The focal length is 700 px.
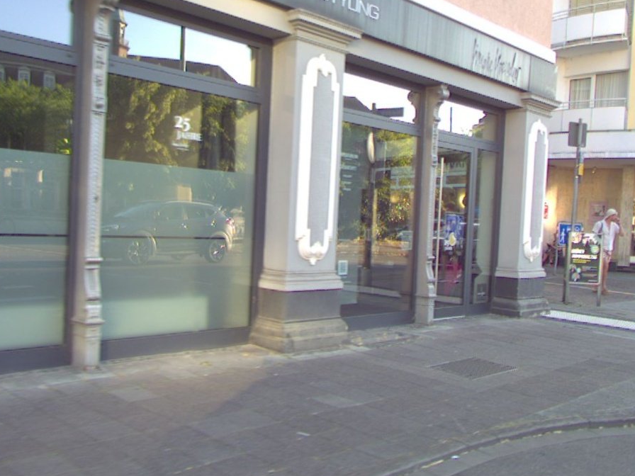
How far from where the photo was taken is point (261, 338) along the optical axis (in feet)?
22.9

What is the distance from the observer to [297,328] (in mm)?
6960

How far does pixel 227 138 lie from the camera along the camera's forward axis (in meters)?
7.22

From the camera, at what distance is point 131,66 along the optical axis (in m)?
5.77

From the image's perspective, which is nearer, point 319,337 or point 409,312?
point 319,337

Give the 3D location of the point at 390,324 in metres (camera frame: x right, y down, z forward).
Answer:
(0.87, 1.02, 8.79)

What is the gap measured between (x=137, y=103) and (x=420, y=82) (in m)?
3.65

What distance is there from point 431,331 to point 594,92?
805 inches

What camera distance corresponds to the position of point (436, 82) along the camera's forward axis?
30.1 ft

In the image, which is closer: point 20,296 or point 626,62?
point 20,296

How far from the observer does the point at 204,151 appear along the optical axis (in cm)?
702

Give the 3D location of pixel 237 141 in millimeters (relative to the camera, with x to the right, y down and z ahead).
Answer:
(-861, -981, 7354)

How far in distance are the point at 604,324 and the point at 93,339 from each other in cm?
720

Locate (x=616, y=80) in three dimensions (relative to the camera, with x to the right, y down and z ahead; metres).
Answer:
(10.29, -5.29, 25.78)

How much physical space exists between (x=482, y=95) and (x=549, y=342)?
142 inches

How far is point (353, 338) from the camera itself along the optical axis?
7.68 meters

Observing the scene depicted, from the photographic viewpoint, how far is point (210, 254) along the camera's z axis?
22.3 ft

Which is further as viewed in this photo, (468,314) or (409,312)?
(468,314)

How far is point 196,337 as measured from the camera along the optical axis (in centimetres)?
656

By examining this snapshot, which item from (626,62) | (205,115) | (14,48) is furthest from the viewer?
(626,62)

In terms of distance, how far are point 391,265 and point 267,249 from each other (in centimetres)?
628

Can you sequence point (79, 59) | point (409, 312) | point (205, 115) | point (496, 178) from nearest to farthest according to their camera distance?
point (79, 59) → point (205, 115) → point (409, 312) → point (496, 178)

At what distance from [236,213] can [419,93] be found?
11.3 feet
